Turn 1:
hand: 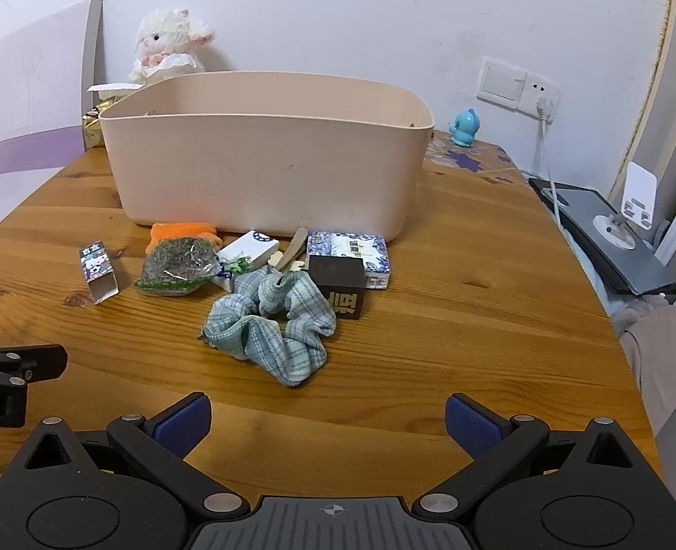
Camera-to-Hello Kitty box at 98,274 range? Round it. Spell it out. Nine inches.
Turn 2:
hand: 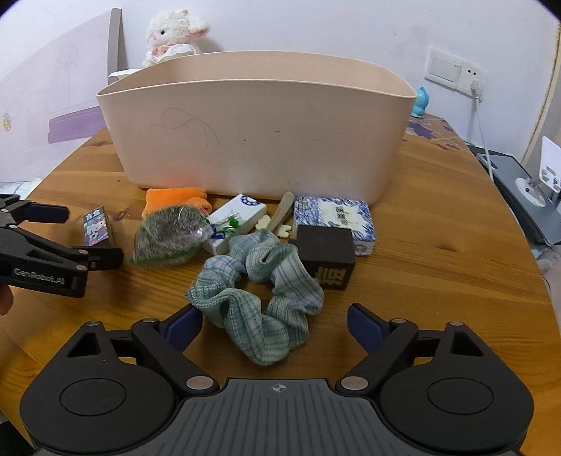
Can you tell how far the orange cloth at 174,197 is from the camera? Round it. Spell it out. Eight inches.
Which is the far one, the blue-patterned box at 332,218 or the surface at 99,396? The blue-patterned box at 332,218.
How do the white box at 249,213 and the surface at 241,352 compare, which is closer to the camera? The surface at 241,352.
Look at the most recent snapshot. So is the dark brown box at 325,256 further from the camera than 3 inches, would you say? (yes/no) Yes.
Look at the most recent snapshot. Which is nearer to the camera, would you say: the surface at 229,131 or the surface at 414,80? The surface at 229,131.
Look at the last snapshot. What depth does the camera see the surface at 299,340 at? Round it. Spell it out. Six inches.
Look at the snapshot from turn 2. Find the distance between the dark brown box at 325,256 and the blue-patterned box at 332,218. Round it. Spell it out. Two inches.
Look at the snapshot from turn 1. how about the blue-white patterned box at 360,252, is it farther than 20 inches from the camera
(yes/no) No.
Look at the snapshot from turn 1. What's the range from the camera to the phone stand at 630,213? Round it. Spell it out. Eighteen inches.
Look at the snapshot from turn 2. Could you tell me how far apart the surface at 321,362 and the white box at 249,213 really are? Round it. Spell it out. Five inches.
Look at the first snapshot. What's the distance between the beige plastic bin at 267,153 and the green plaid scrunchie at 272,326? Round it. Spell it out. Five inches.
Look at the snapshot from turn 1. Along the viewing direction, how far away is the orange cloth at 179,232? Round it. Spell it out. Eleven inches.
